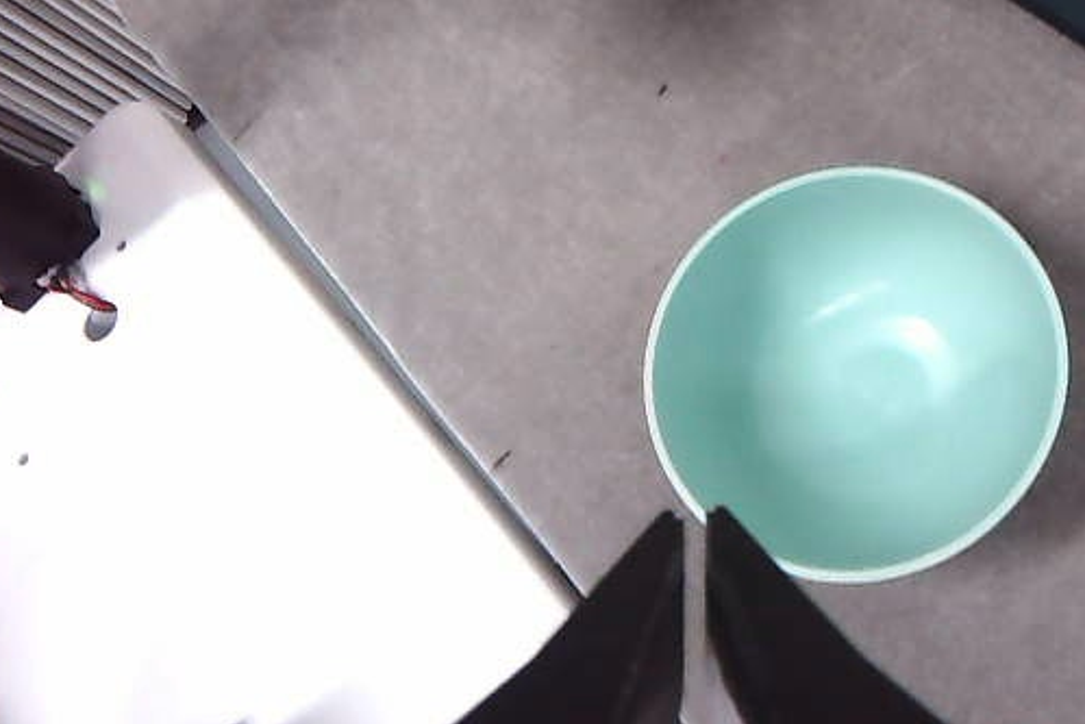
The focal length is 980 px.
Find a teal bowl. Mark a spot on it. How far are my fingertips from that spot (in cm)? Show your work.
Where the fingertips would meet: at (697, 543), depth ≈ 12.3 cm
Teal bowl: at (857, 364), depth ≈ 33.1 cm
Forward = object depth - fingertip depth = 33.1 - 12.3 = 20.8 cm
Right of the fingertips ≈ 5.6 cm
Down from the fingertips ≈ -1.1 cm
Total distance = sqrt(forward^2 + right^2 + down^2) = sqrt(20.8^2 + 5.6^2 + (-1.1)^2) = 21.6 cm
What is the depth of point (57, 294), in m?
0.47
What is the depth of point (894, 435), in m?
0.32
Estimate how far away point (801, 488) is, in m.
0.31
